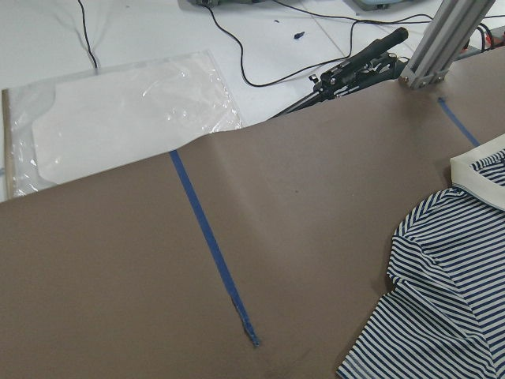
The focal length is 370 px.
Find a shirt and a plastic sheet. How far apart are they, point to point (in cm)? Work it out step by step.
Shirt: at (437, 327), depth ~ 38.7 cm
Plastic sheet: at (83, 124), depth ~ 60.3 cm
Gap across the image ~ 53.8 cm
Depth gap = 60.3 - 38.7 = 21.6 cm
Total distance = sqrt(gap across the image**2 + depth gap**2) = sqrt(53.8**2 + 21.6**2) = 58.0 cm
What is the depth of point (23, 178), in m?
0.543
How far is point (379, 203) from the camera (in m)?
0.459
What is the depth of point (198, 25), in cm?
75.7
